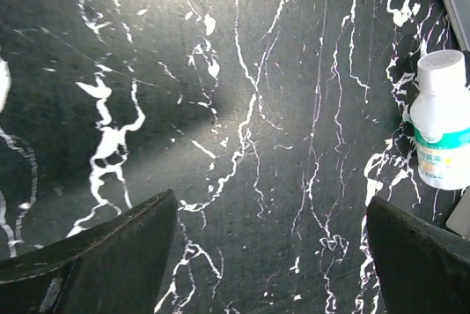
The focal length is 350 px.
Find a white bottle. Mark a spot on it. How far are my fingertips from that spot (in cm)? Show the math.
Where the fingertips would meet: at (269, 200), depth ≈ 14.9 cm
White bottle: at (447, 109), depth ≈ 23.0 cm
Ahead = object depth − fingertip depth = 23.0 − 14.9 = 8.1 cm
Right of the fingertips ≈ 11.8 cm
Down from the fingertips ≈ -5.0 cm
Straight-line distance = √(ahead² + right² + down²) = √(8.1² + 11.8² + (-5.0)²) = 15.2 cm
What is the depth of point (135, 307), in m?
0.105
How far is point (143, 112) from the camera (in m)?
0.171
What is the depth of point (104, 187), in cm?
17.5
